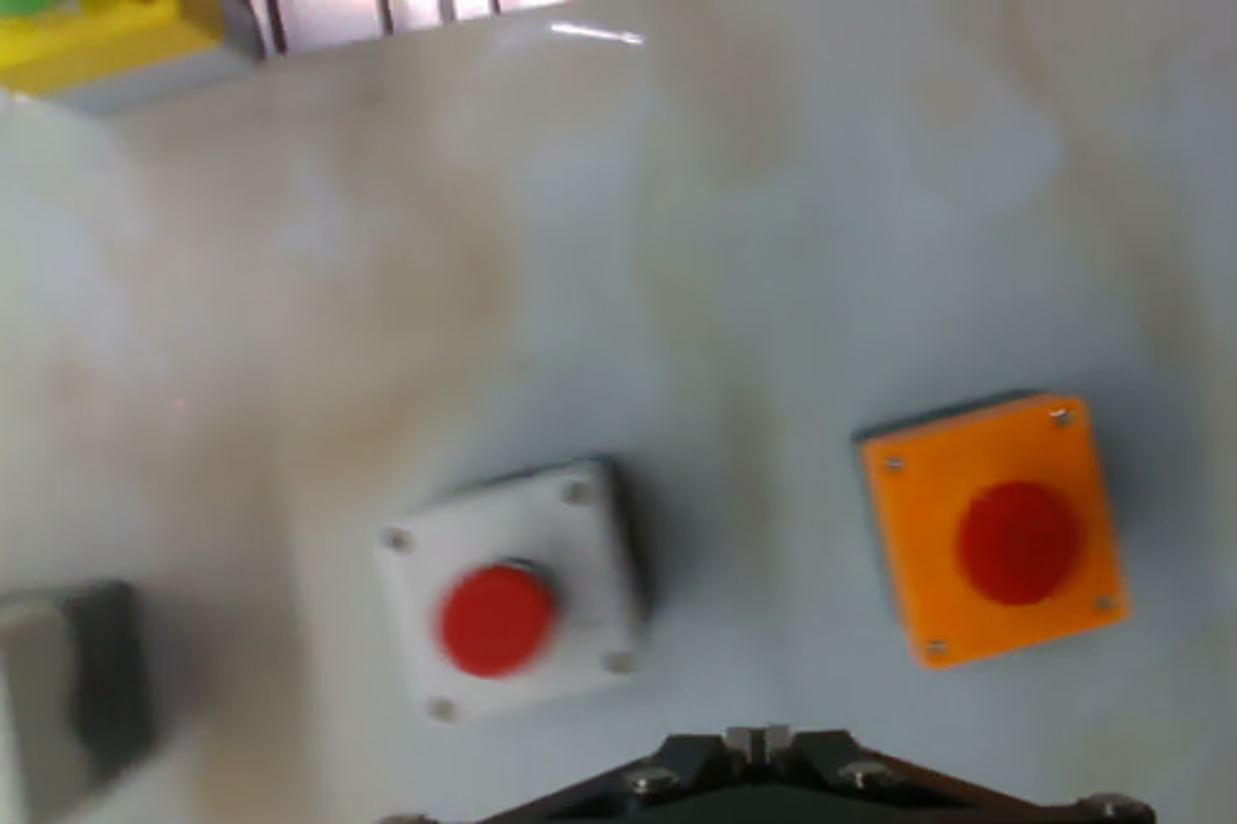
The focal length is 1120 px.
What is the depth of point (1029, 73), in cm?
40.9
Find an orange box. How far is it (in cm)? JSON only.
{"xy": [984, 471], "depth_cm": 34.6}
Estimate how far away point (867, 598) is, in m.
0.410
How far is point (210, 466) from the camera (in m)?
0.391
